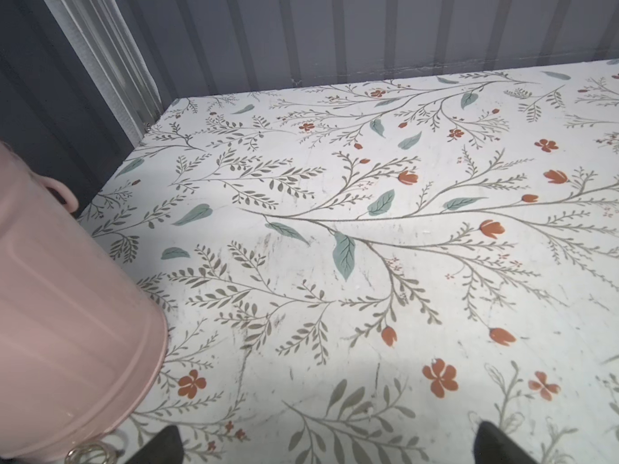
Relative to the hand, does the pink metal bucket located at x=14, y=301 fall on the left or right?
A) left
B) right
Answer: A
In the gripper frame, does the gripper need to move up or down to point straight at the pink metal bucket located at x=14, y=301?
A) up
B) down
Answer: A
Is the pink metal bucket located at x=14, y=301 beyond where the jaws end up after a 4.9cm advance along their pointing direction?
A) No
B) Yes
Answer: A
